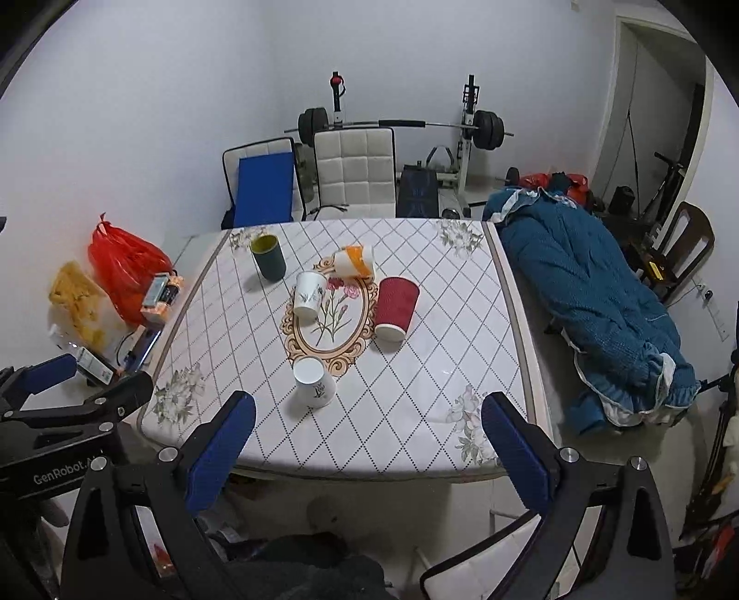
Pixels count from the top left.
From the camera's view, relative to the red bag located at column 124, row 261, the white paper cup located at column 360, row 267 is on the right.
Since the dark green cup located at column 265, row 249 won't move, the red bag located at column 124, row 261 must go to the right in the image to meet it.
